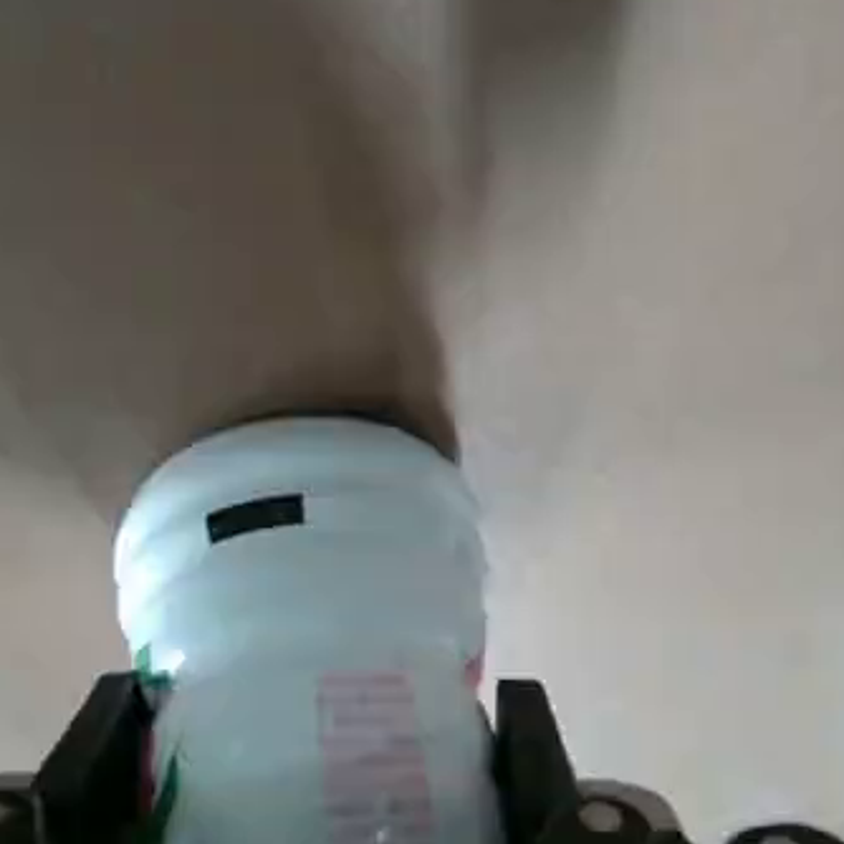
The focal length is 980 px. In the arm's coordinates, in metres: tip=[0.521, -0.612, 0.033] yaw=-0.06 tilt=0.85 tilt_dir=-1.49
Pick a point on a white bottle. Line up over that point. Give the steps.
White bottle: pixel (299, 562)
Where the gripper would land: (301, 513)
Error right in the picture ≈ 0.000 m
Error up in the picture ≈ 0.030 m, ignoring height (the point only appears below the landing spot because of the viewpoint)
Picture right, in the arm's axes = (cos(yaw), sin(yaw)) = (cos(-0.06), sin(-0.06)) = (0.998, -0.060)
Picture up, in the arm's axes = (-sin(yaw), cos(yaw)) = (0.060, 0.998)
Move = error right × picture right + error up × picture up = 0.000 × (0.998, -0.060) + 0.030 × (0.060, 0.998) = (0.002, 0.030) m
Target = tip + move = (0.521, -0.612) + (0.002, 0.030) = (0.523, -0.582) m
Length of the move = √(0.002² + 0.030²) = 0.030 m
Lined up before moving (within 0.02 m)? 0.030 ≥ 0.02, so no
